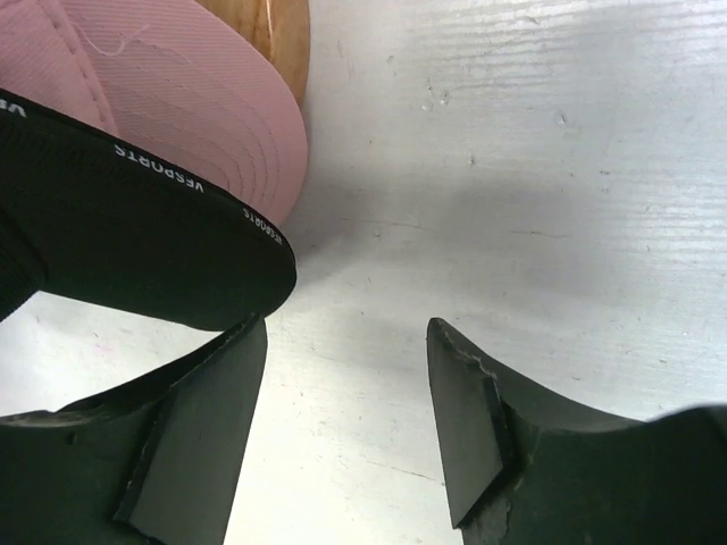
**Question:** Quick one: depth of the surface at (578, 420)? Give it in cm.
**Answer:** It's about 6.8 centimetres away.

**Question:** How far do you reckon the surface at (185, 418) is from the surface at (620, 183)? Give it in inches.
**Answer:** Straight line: 5.4 inches.

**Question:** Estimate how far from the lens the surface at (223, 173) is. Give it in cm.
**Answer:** 14.9 centimetres.

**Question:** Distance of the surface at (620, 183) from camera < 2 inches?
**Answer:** no

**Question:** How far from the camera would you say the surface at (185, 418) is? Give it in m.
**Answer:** Roughly 0.085 metres from the viewpoint.

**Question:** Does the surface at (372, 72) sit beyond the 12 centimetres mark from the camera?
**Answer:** yes

